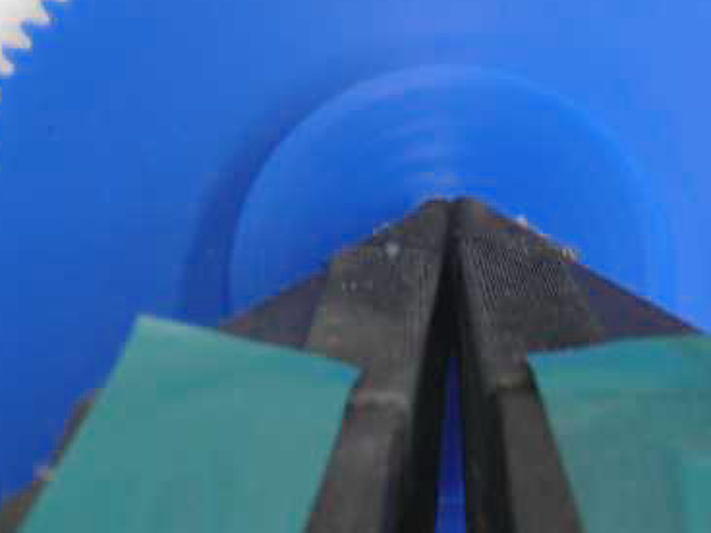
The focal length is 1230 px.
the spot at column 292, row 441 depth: 3.1 inches
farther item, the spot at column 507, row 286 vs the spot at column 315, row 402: the spot at column 507, row 286
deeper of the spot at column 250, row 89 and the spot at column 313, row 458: the spot at column 250, row 89
